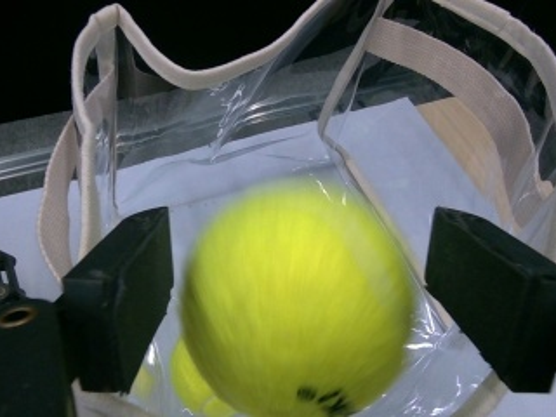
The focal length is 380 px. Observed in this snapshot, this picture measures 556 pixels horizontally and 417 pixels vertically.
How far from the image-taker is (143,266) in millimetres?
78

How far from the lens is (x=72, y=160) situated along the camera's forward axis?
19.0 centimetres

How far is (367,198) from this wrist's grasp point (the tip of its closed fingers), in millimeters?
277

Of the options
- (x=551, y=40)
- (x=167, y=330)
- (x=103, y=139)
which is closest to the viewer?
(x=103, y=139)

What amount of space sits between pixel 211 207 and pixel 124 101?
5.79 inches

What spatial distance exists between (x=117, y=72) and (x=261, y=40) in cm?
99.7

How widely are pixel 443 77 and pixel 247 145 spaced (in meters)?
0.209

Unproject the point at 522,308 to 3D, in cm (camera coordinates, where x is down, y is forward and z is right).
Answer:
(1.8, 6.9, 4.4)

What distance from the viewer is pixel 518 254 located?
7.6 cm

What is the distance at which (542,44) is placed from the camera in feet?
0.652

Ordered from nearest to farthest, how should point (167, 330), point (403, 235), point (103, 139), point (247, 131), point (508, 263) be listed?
point (508, 263)
point (103, 139)
point (167, 330)
point (403, 235)
point (247, 131)

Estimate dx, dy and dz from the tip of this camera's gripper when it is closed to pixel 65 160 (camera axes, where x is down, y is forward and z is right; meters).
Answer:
(-0.030, 0.069, -0.110)

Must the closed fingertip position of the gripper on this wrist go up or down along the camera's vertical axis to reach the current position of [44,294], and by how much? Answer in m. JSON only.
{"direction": "down", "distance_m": 0.067}

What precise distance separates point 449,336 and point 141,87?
11.65 inches

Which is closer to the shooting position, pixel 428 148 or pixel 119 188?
pixel 119 188

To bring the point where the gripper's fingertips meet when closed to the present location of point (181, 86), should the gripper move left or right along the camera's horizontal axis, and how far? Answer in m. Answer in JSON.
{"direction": "left", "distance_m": 0.053}

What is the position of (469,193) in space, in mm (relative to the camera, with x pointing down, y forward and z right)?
(-15, 388, 195)

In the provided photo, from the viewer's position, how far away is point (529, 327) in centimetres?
6.9

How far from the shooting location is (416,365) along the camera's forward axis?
295 millimetres

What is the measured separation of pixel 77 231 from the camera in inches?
13.69

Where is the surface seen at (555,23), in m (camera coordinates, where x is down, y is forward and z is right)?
(-0.603, 1.243, 0.902)

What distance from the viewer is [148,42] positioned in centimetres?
18.7

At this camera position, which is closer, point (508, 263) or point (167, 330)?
point (508, 263)

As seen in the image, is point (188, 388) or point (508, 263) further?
point (188, 388)

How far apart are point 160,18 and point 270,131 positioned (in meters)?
0.771

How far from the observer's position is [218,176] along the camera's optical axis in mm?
387

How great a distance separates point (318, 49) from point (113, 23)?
0.437 ft
